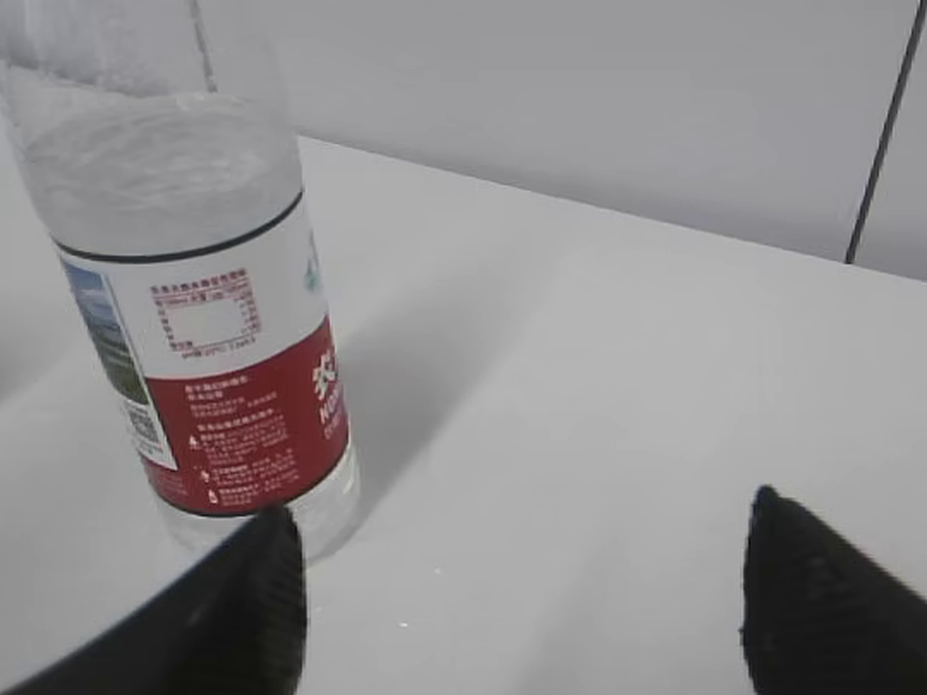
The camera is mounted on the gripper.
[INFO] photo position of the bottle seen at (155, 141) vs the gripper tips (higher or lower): higher
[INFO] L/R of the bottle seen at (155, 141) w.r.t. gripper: left
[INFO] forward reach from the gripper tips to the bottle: 9 centimeters
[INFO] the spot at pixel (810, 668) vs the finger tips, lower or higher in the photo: lower
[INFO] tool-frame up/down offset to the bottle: 4 centimeters up
